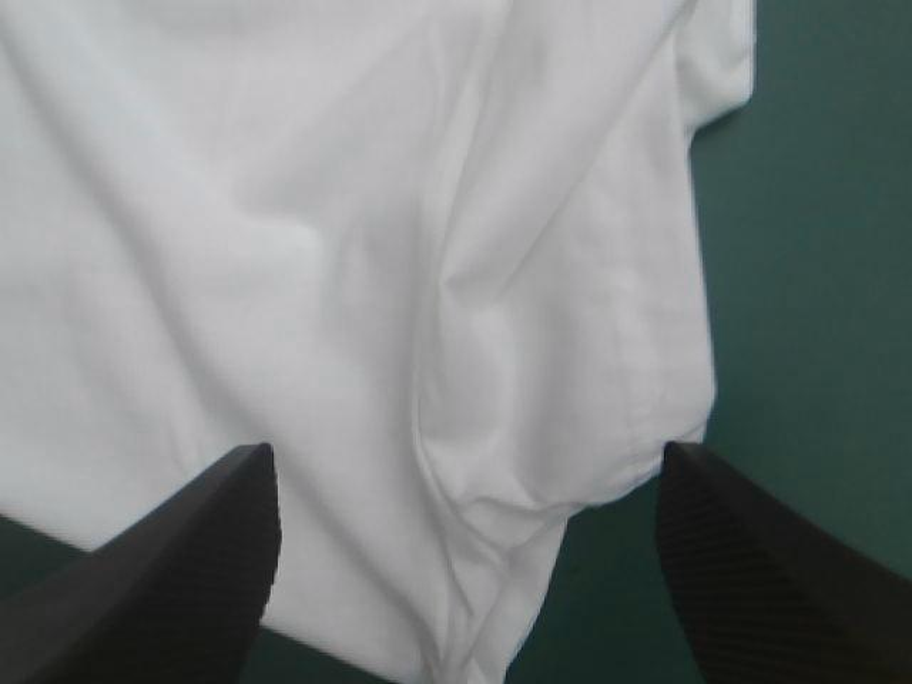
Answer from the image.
need to line up on the T-shirt near (x=285, y=214), how much each way
In cm, please. Format: JSON Positive means right and up.

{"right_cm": -5.6, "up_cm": 2.1}

need to line up on the teal-green cover near (x=827, y=287), how much each way
In cm, please. Format: JSON Positive means right and up.

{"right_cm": 10.3, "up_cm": 0.9}

From the tips of the fingers, how far forward along the approach axis is the teal-green cover near (x=827, y=287) (cm)? Format: JSON

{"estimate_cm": 8.6}

How far to go forward till I'm level with the T-shirt near (x=285, y=214) (cm)? Format: JSON

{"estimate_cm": 12.0}

